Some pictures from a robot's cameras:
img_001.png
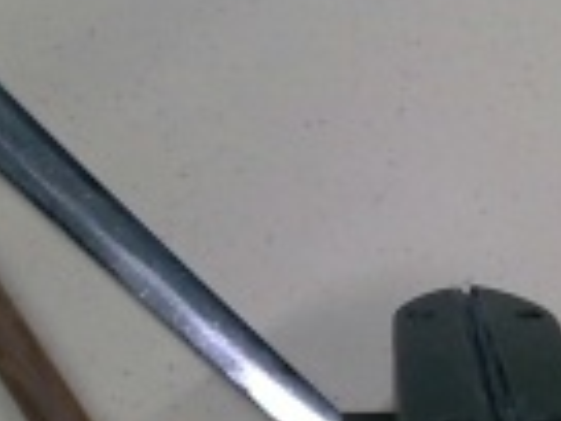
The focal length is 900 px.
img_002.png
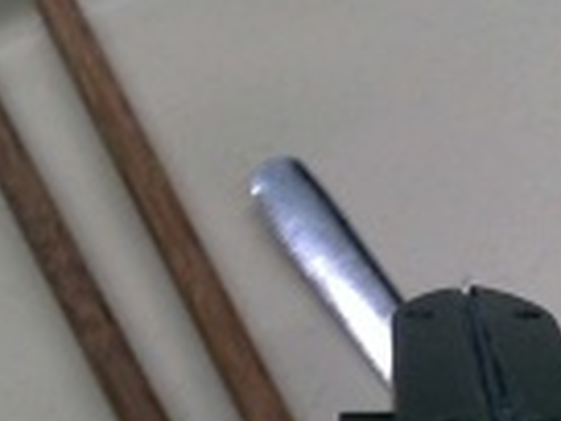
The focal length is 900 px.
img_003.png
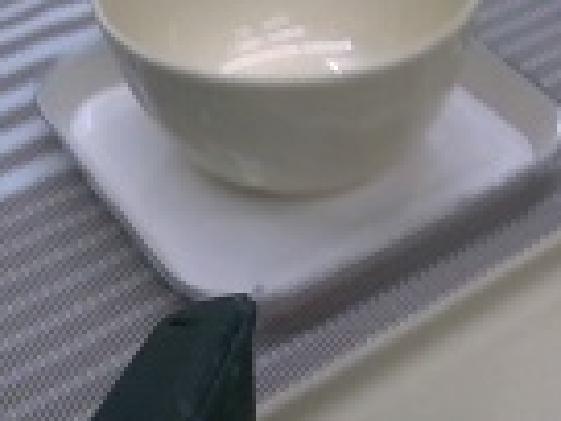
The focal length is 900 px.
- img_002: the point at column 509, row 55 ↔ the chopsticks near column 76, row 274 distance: 8.4 centimetres
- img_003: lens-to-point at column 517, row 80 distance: 32.4 centimetres
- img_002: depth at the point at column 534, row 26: 16.5 centimetres
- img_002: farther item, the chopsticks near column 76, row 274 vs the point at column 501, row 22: the point at column 501, row 22
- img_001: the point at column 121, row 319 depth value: 12.0 centimetres
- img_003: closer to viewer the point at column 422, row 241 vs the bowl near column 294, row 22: the point at column 422, row 241
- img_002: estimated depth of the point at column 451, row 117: 15.6 centimetres
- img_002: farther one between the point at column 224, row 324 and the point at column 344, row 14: the point at column 344, row 14
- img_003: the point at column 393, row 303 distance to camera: 27.1 centimetres
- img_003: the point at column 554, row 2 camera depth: 39.1 centimetres
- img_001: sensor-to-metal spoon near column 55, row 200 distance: 12.8 centimetres
